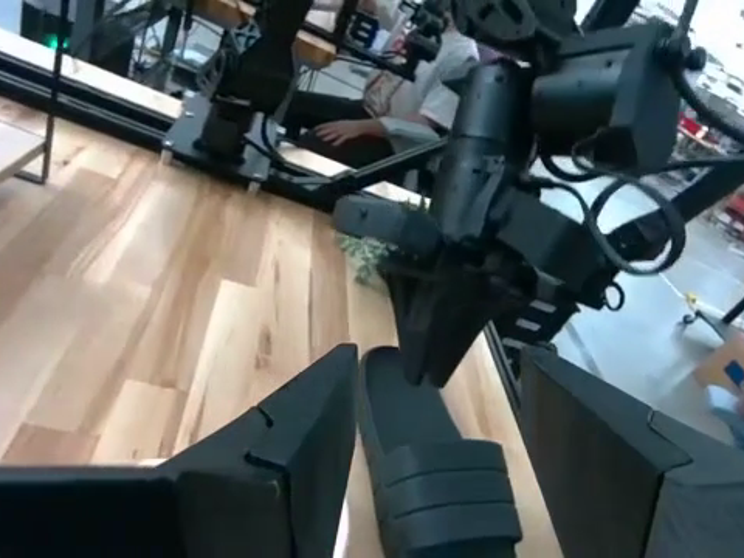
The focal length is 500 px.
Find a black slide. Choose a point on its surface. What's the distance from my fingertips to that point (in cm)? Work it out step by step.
Where the fingertips would meet: pixel (448, 371), depth ~ 11.0 cm
Black slide: pixel (445, 504), depth ~ 34.2 cm
Forward = object depth - fingertip depth = 34.2 - 11.0 = 23.2 cm
Right of the fingertips ~ 2.0 cm
Down from the fingertips ~ 13.2 cm
Distance = sqrt(forward**2 + right**2 + down**2) = sqrt(23.2**2 + 2.0**2 + 13.2**2) = 26.8 cm
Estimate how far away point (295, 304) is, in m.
0.520
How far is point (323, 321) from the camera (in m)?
0.517
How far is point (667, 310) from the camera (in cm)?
399.8
